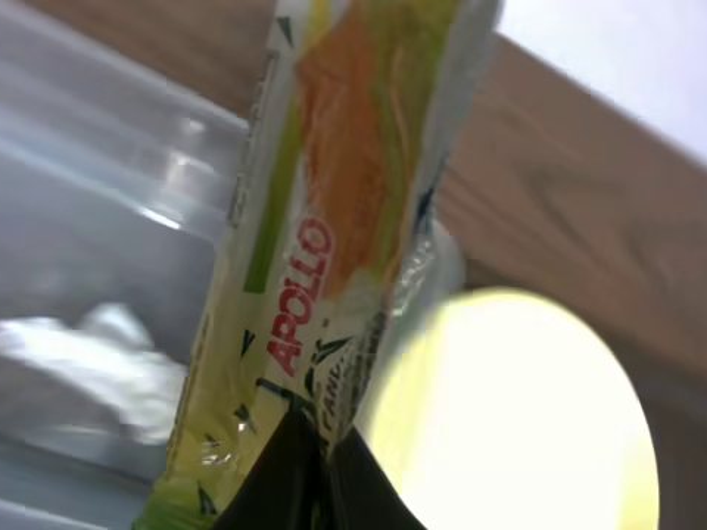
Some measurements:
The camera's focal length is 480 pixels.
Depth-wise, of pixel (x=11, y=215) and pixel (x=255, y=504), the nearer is pixel (x=255, y=504).
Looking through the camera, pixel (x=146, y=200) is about 22 cm away.
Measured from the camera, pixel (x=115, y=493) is 19 cm away.
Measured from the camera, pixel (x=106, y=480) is 19 cm away.
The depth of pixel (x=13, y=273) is 19 cm.
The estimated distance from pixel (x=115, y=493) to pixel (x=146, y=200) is 13 cm.
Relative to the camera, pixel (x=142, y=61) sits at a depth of 24 cm.
